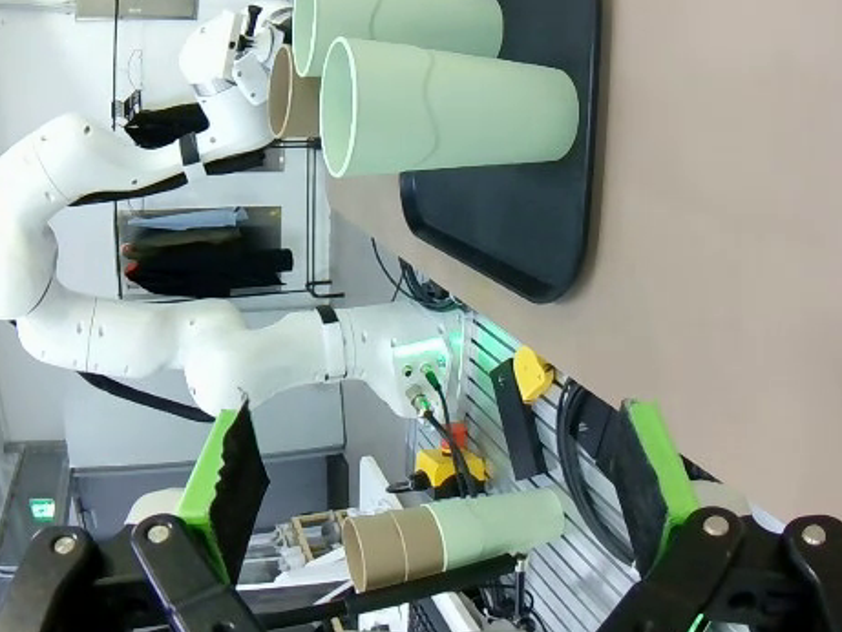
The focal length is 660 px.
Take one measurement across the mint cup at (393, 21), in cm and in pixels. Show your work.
Actual size ≈ 16.8 cm
Opposite edges: (294, 21), (501, 21)
Apparent size = 501 - 294 = 207 px
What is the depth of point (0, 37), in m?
3.41
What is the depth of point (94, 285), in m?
3.83
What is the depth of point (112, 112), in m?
3.75
